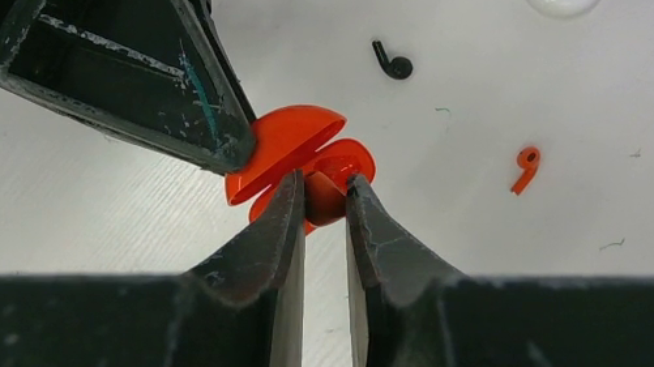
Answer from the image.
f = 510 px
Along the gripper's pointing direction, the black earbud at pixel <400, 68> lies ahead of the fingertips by 16 cm.
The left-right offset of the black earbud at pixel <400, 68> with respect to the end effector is 5 cm to the right.
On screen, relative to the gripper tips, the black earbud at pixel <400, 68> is higher.
